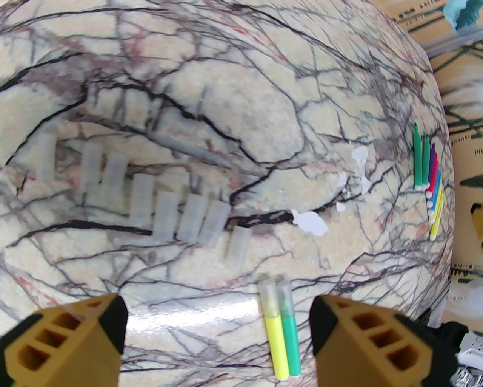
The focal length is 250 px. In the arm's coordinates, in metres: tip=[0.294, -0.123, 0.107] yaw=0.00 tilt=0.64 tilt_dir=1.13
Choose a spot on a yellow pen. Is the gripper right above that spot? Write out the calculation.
Yellow pen: pixel (267, 288)
Spot straight below the gripper: (167, 257)
Gap right in the image ≈ 0.084 m
Gap up in the image ≈ -0.032 m
Image right, in the arm's axes = (cos(yaw), sin(yaw)) = (cos(0.00), sin(0.00)) = (1.000, 0.000)
Image up, in the arm's axes = (-sin(yaw), cos(yaw)) = (0.000, 1.000)
Move = gap right × image right + gap up × image up = 0.084 × (1.000, 0.000) + (-0.032) × (0.000, 1.000) = (0.084, -0.032) m
New position = tip + move = (0.294, -0.123) + (0.084, -0.032) = (0.378, -0.155) m
Length of the move = √(0.084² + (-0.032)²) = 0.090 m
Lined up (within 0.02 m)? 0.090 ≥ 0.02, so no
